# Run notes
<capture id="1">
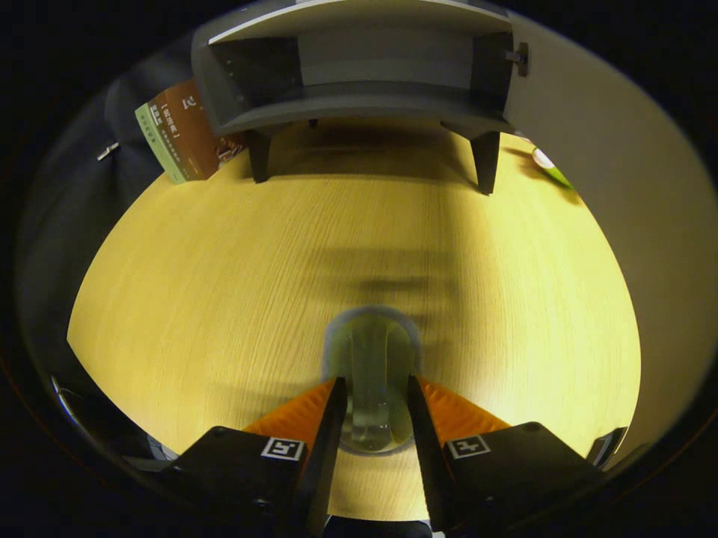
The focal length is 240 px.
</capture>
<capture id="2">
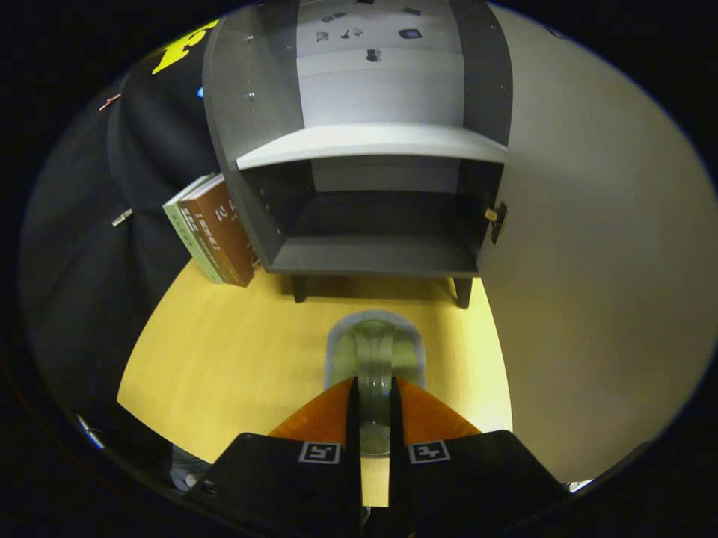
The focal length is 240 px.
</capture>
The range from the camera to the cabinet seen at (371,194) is 537 millimeters.
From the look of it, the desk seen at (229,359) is 373 millimeters from the camera.
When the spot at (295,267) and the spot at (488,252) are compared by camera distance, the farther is the spot at (295,267).
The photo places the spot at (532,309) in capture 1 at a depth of 184 millimeters.
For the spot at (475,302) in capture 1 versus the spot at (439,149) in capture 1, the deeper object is the spot at (439,149) in capture 1.
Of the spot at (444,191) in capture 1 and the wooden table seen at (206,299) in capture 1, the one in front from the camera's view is the wooden table seen at (206,299) in capture 1.
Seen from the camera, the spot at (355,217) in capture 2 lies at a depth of 466 millimeters.
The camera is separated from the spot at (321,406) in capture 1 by 108 millimeters.
